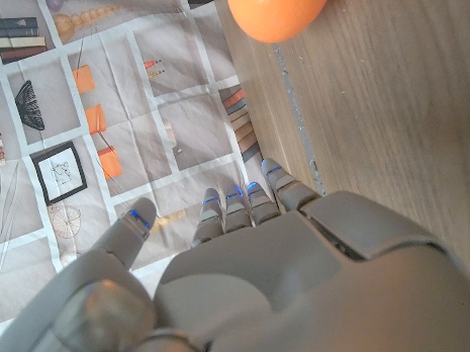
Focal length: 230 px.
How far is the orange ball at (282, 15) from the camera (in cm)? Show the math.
Actual size ≈ 5.6 cm
Endpoints: (232, 15), (317, 15)
Apparent size = 317 - 232 = 85 px
Depth = focal length · actual size / apparent size = 230 · 5.6 / 85 = 15.2 cm
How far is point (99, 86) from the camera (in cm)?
51.6
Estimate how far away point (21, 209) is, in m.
0.49
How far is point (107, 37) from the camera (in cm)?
52.0
